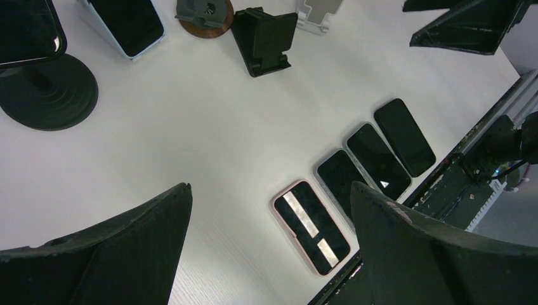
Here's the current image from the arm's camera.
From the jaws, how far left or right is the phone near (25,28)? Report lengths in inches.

Left 5.7 inches.

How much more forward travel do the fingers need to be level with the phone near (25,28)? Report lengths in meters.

0.081 meters.

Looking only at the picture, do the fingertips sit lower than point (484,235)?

No.

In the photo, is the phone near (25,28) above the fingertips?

Yes.

